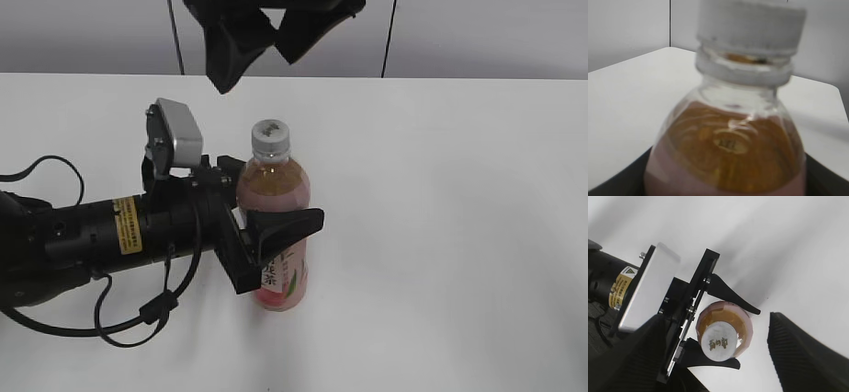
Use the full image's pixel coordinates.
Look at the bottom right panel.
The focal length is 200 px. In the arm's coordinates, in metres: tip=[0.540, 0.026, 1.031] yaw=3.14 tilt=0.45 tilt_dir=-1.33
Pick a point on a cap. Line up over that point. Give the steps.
Cap: pixel (719, 340)
Spot straight below the gripper: (725, 312)
Offset right in the picture ≈ -0.003 m
Offset up in the picture ≈ -0.017 m
Picture right, in the arm's axes = (cos(yaw), sin(yaw)) = (cos(3.14), sin(3.14)) = (-1.000, 0.002)
Picture up, in the arm's axes = (-sin(yaw), cos(yaw)) = (-0.002, -1.000)
Move = offset right * picture right + offset up * picture up = -0.003 * (-1.000, 0.002) + (-0.017) * (-0.002, -1.000) = (0.003, 0.017) m
New position = tip + move = (0.540, 0.026) + (0.003, 0.017) = (0.543, 0.043) m
Length of the move = sqrt(0.003^2 + 0.017^2) = 0.017 m
Lined up to begin with (within 0.02 m)? 0.017 < 0.02, so yes
